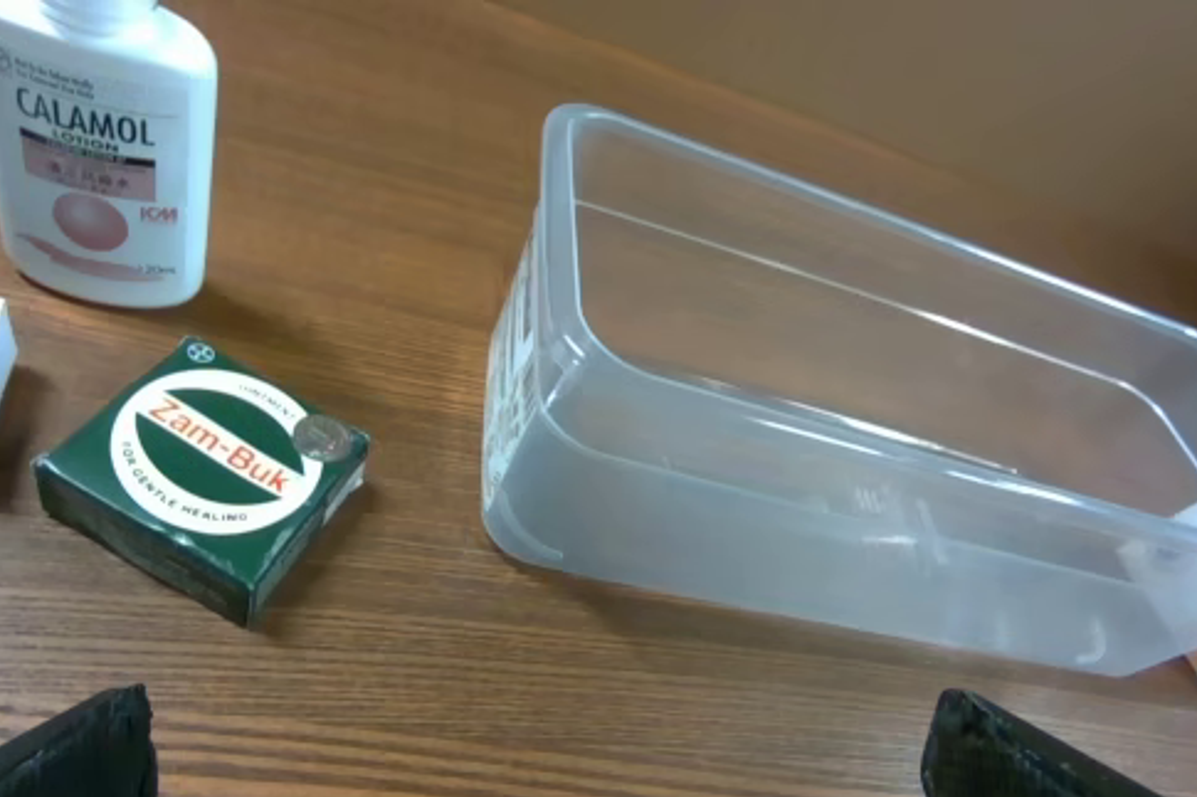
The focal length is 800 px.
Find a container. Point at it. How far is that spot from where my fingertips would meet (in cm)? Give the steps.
Where the fingertips would meet: pixel (536, 729), depth ~ 9.5 cm
Container: pixel (825, 368), depth ~ 36.3 cm
Forward = object depth - fingertip depth = 36.3 - 9.5 = 26.8 cm
Right of the fingertips ~ 12.8 cm
Down from the fingertips ~ -6.9 cm
Straight-line distance = sqrt(forward**2 + right**2 + down**2) = sqrt(26.8**2 + 12.8**2 + (-6.9)**2) = 30.5 cm
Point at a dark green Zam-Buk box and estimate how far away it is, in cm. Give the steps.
Position in the image: (206, 477)
Edges: (102, 412), (313, 536)
Apparent span = sqrt((313 - 102)**2 + (536 - 412)**2) = 245 px
True span ~ 6.5 cm
Depth = focal length * true span / apparent span = 800 * 6.5 / 245 = 21.2 cm
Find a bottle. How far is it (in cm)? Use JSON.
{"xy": [95, 72], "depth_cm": 20.8}
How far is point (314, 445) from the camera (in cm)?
23.6
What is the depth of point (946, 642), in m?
0.310
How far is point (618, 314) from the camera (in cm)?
32.9
